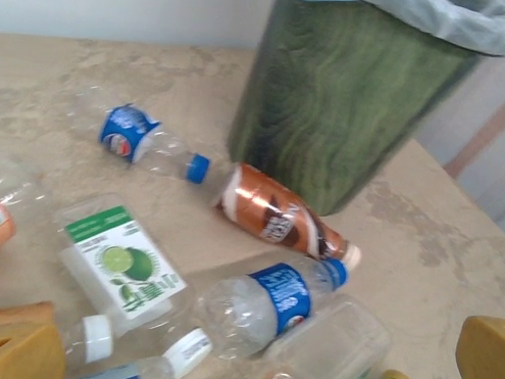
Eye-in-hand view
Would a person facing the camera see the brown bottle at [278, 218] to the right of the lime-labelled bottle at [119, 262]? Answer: no
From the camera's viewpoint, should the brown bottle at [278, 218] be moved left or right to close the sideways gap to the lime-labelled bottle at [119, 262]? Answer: left
